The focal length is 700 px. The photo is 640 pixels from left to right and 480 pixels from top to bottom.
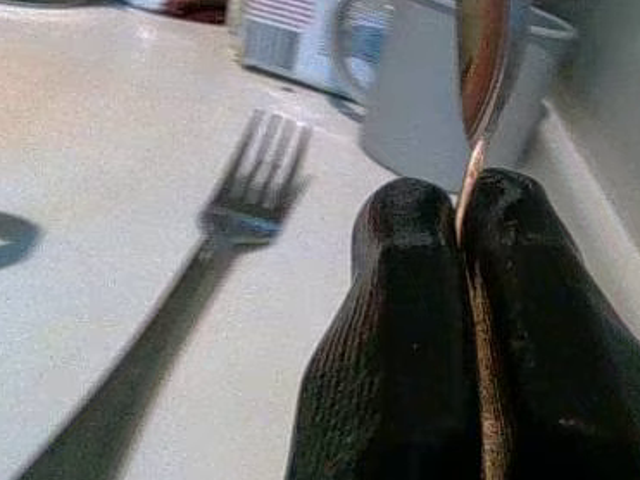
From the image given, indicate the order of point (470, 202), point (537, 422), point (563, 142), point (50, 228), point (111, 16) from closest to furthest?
point (537, 422) → point (470, 202) → point (50, 228) → point (563, 142) → point (111, 16)

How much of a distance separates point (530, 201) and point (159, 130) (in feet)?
0.730

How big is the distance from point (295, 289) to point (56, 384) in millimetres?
73

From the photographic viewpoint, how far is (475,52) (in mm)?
116

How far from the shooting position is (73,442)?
144 millimetres

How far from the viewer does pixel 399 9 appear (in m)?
0.295

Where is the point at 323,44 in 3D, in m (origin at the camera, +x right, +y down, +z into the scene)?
(0.001, -0.105, 0.369)

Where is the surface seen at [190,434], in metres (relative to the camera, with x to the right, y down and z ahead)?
(-0.026, 0.040, 0.154)

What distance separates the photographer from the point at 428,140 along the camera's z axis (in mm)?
298

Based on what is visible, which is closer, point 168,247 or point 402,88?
point 168,247

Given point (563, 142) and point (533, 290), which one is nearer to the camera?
point (533, 290)

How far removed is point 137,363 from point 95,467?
0.030 m

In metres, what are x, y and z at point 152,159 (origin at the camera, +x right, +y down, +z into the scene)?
(-0.060, -0.030, 0.260)

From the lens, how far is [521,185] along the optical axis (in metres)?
0.092

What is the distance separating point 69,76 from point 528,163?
211 millimetres

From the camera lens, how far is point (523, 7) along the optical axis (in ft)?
0.325

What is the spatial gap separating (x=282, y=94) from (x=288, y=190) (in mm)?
118

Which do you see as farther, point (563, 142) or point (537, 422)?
point (563, 142)

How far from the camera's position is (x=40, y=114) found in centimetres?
27.1

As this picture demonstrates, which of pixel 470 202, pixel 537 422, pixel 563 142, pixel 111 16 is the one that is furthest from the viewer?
pixel 111 16

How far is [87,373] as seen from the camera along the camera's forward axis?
6.35 inches

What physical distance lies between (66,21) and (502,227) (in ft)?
1.176

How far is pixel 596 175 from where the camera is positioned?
0.255 m
